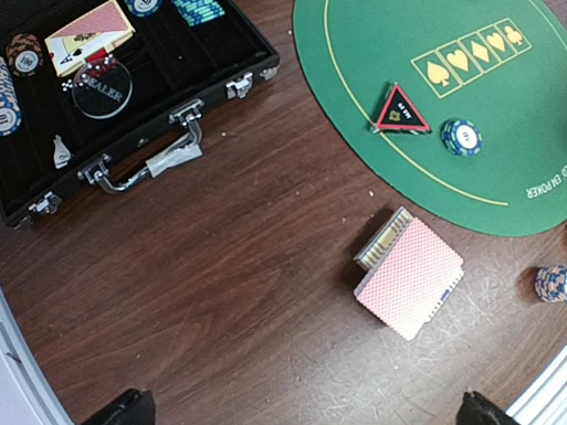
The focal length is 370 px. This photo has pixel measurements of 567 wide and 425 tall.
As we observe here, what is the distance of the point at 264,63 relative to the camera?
12.69 inches

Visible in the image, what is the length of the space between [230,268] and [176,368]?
0.10m

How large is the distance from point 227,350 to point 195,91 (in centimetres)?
23.2

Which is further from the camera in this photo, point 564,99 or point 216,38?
point 564,99

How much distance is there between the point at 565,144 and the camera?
0.40m

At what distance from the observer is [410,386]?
31.7cm

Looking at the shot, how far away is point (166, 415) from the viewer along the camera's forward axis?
29.0 centimetres

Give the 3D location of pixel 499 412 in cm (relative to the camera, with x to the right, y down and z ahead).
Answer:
(5.3, 5.0, 7.2)

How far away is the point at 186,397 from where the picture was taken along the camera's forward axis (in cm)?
29.6

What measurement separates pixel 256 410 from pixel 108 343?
14.7 cm

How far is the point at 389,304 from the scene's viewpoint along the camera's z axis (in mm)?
296

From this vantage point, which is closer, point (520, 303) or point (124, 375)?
point (124, 375)

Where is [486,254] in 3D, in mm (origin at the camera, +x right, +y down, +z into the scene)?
(216, 43, 352)

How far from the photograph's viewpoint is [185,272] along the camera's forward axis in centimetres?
31.9

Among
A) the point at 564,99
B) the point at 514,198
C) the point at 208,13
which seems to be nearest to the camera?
the point at 208,13

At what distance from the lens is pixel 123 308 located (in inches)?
12.07

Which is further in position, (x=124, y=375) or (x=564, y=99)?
(x=564, y=99)

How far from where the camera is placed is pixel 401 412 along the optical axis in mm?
311

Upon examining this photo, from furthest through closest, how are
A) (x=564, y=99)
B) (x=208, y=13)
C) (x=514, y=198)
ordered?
(x=564, y=99)
(x=514, y=198)
(x=208, y=13)

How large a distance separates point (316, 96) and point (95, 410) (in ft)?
1.23

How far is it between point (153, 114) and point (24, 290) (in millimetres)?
212

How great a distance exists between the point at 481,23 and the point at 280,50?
11.53 inches

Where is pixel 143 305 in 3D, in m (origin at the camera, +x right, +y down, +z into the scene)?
(-0.126, 0.082, 0.309)
